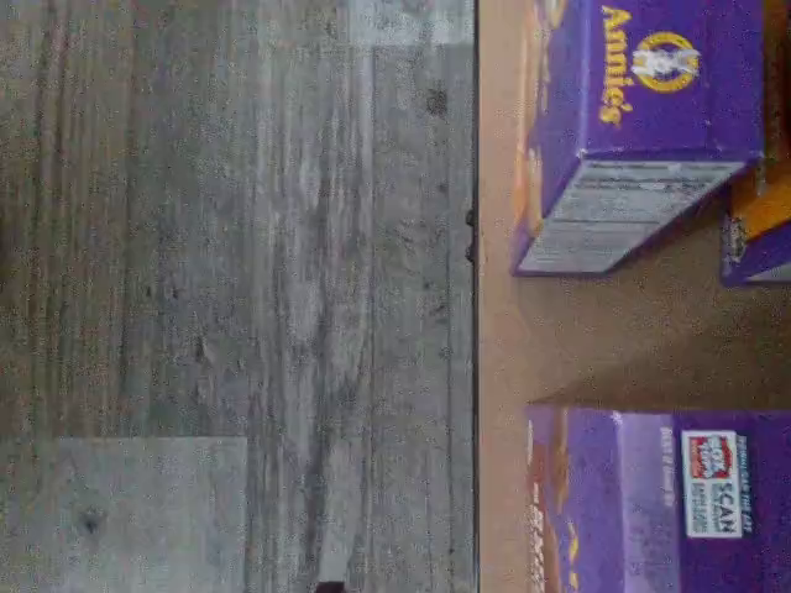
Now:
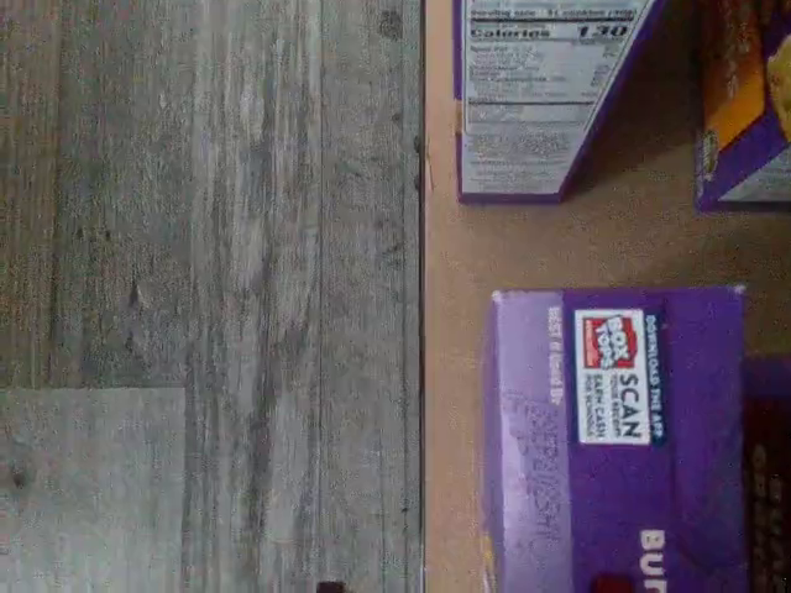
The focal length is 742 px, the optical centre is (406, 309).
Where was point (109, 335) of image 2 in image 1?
[176, 387]
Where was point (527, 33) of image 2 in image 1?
[622, 187]
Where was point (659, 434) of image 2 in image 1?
[749, 529]
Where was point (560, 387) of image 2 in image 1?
[671, 493]
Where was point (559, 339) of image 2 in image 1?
[670, 454]
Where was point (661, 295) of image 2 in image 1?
[749, 420]
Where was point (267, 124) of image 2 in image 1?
[323, 193]
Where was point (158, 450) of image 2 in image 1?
[222, 494]
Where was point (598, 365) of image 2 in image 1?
[701, 475]
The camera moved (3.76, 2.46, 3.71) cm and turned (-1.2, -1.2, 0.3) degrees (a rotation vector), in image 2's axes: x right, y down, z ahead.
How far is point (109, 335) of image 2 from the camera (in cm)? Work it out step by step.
In image 1: (176, 387)
Lens distortion: small
Corrected for the turn = (176, 387) rotated by (1.2, 1.2, -0.3) degrees = (194, 372)
Disparity in x = 194 - 109 = 85 px
Pixels from centre = 194 - 406 = -212 px
Depth = (focal length * move right - pixels from centre * move ahead) / disparity = (742 * 3.76 - (-212) * 3.71) / 85 = (2789.92 - (-786.52)) / 85 = 3576.44 / 85 = 42.1 cm
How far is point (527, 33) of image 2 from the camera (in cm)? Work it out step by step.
In image 1: (622, 187)
Lens distortion: small
Corrected for the turn = (622, 187) rotated by (1.2, 1.2, -0.3) degrees = (639, 169)
Disparity in y = 169 - 33 = 136 px
Pixels from centre = 169 - 309 = -140 px
Depth = (focal length * move down - pixels from centre * move ahead) / disparity = (742 * 2.46 - (-140) * 3.71) / 136 = (1825.32 - (-519.4)) / 136 = 2344.72 / 136 = 17.2 cm
